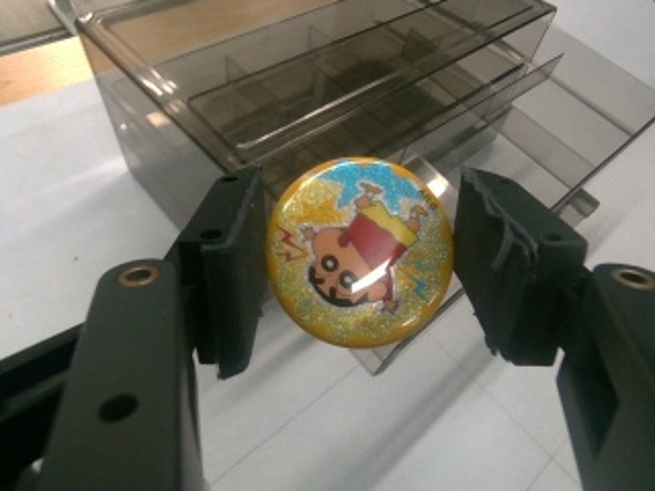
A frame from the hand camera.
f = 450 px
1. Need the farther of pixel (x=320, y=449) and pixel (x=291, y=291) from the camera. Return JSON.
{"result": "pixel (x=320, y=449)"}
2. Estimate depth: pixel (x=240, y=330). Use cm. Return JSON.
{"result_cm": 8.2}
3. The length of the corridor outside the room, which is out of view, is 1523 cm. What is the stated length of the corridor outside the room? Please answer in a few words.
1523 cm
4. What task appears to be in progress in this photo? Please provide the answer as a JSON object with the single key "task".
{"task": "moving a round cartoon badge at a clear tinted container with compartments"}
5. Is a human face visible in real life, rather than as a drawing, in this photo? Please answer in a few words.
No, none is visible.
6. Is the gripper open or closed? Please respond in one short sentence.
The gripper is partly closed, with its jaws holding an object between them.
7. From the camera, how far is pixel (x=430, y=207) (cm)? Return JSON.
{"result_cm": 9.7}
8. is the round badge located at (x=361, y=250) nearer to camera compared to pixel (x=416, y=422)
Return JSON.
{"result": true}
